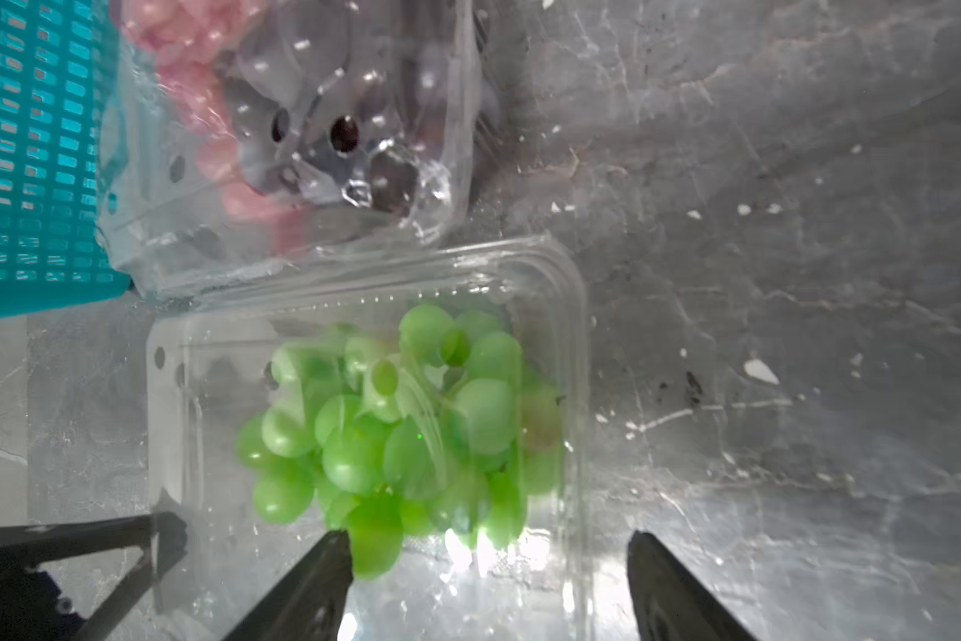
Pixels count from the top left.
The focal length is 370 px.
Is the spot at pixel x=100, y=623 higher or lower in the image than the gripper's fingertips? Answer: lower
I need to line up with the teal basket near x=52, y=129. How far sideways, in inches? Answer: left 11 in
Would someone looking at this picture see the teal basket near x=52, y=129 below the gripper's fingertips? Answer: no
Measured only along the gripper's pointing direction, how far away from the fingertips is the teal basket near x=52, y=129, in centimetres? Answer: roughly 19 cm
